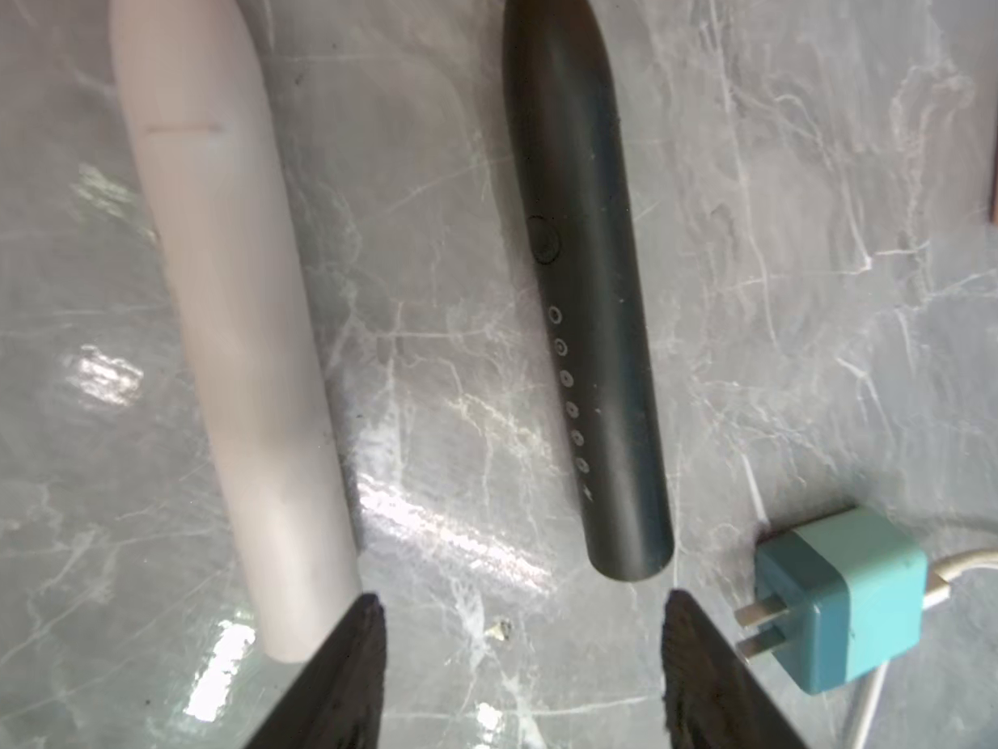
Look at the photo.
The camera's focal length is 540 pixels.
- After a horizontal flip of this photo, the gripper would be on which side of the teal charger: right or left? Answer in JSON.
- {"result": "right"}
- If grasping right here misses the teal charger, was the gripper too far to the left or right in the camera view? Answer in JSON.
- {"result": "left"}
